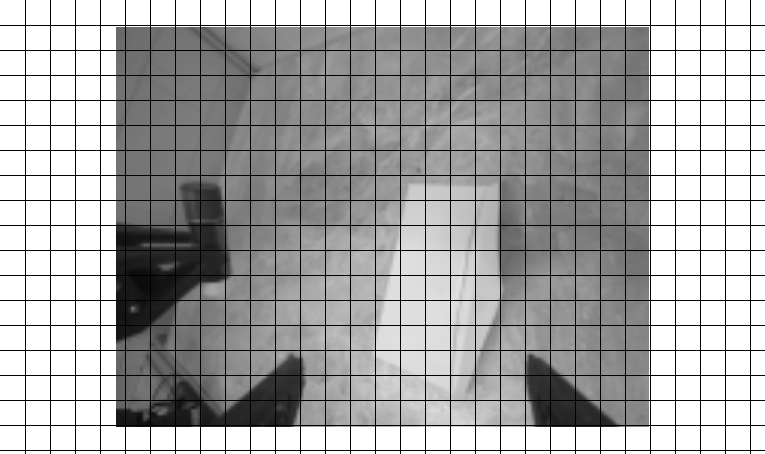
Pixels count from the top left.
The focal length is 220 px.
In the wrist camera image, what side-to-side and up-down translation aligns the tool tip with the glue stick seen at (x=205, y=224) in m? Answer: Left 0.172 meters and up 0.015 meters
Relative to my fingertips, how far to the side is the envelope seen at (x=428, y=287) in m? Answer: Right 0.023 meters
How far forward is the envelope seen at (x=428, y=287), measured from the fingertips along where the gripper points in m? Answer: 0.161 meters
